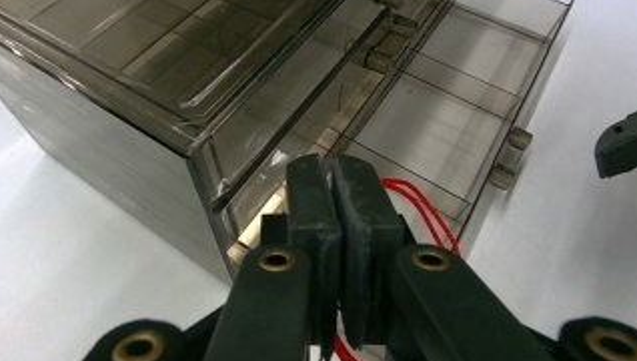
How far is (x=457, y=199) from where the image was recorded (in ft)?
0.686

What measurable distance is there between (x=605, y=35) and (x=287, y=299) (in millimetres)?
314

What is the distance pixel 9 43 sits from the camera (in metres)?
0.122

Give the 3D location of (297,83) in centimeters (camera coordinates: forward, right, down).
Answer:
(14.0, -0.7, -3.2)

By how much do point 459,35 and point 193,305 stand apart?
0.225 m

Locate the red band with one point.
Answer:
(415, 203)

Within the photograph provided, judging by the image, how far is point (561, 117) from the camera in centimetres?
24.9

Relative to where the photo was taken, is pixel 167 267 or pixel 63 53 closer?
pixel 63 53

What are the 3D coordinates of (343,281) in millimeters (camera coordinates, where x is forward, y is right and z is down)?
(82, 4, 19)

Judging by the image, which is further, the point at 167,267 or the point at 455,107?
the point at 455,107

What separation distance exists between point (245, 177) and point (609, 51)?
0.262 meters

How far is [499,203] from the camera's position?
21.9 cm

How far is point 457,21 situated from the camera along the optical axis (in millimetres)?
285

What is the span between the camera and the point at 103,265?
19.5 centimetres

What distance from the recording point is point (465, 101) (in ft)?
0.820

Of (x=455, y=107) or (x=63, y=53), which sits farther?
(x=455, y=107)

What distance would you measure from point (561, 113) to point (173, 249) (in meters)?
0.222

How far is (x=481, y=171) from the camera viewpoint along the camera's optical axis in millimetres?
223
